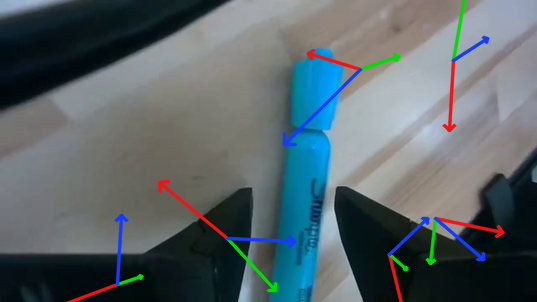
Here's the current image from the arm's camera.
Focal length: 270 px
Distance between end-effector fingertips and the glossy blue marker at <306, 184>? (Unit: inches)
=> Approx. 0.7 inches.
